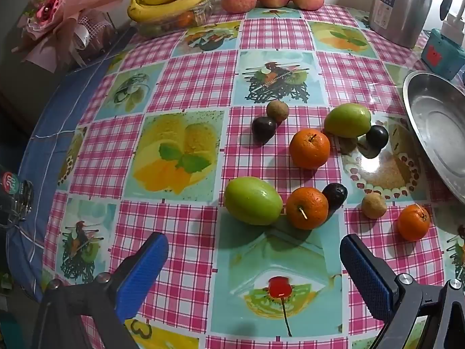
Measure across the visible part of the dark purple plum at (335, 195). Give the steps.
Real size ≈ 2.2 cm
Edge pixels: (331, 182), (340, 206)
Apparent size = √((340 - 331)² + (206 - 182)²) = 26 px
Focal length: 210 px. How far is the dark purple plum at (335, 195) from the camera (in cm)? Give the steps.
Distance from the camera = focal length · real size / apparent size = 210 · 2.2 / 26 = 17.8 cm
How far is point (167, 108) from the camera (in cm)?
25.1
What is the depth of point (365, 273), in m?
0.076
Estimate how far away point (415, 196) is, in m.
0.179
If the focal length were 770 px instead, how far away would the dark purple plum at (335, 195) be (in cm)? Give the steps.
Distance from the camera = focal length · real size / apparent size = 770 · 2.2 / 26 = 65.2 cm
